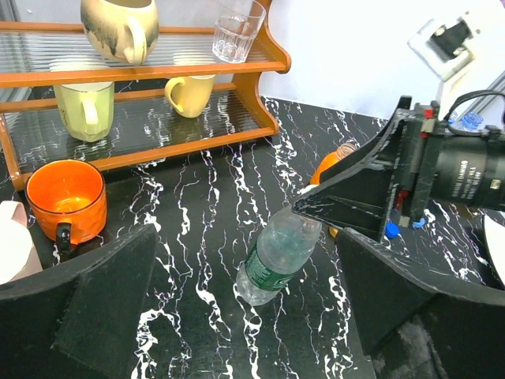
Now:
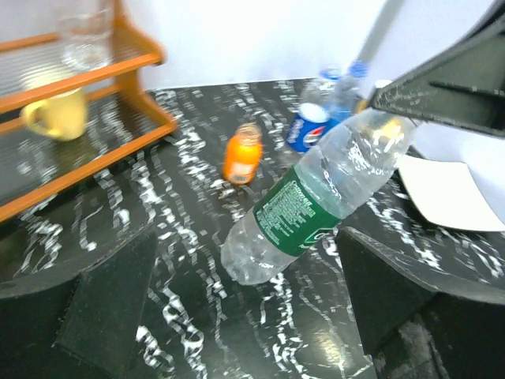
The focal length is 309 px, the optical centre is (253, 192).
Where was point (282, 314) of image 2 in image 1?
[340, 330]
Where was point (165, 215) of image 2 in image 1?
[252, 204]
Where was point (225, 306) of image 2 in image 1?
[287, 302]
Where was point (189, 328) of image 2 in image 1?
[252, 310]
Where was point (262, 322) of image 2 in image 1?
[319, 330]
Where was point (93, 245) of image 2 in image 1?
[185, 209]
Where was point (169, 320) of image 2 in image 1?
[236, 296]
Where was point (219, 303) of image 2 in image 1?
[282, 298]
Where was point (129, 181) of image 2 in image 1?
[229, 166]
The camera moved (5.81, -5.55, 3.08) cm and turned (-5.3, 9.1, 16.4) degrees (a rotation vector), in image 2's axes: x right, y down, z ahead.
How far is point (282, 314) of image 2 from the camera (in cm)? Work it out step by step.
Match in image 1: (340, 330)
Lens distortion: small
Corrected for the turn = (340, 330) rotated by (5.3, -9.1, -16.4) degrees = (316, 272)
Disparity in y = 272 - 314 = -42 px
Pixels from centre = 272 - 192 = 80 px
Depth = (focal length × move down - pixels from centre × move ahead) / disparity = (309 × (-5.55) - 80 × 3.08) / (-42) = (-1714.95 - 246.4) / (-42) = -1961.35 / (-42) = 46.7 cm
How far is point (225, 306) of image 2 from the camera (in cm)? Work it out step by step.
Match in image 1: (287, 302)
Lens distortion: small
Corrected for the turn = (287, 302) rotated by (5.3, -9.1, -16.4) degrees = (263, 263)
Disparity in y = 263 - 306 = -43 px
Pixels from centre = 263 - 192 = 71 px
Depth = (focal length × move down - pixels from centre × move ahead) / disparity = (309 × (-5.55) - 71 × 3.08) / (-43) = (-1714.95 - 218.68) / (-43) = -1933.63 / (-43) = 45.0 cm
